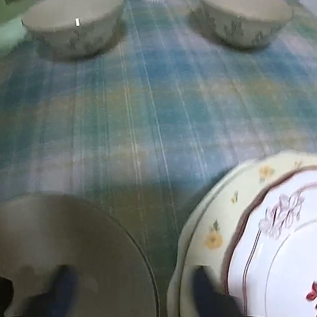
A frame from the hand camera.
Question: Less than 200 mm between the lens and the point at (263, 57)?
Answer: Nope

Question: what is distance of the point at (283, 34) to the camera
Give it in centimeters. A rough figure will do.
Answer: 37

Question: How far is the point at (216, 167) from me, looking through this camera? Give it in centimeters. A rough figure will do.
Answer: 23

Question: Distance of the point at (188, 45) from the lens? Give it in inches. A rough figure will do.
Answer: 13

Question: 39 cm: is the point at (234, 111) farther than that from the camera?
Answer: Nope

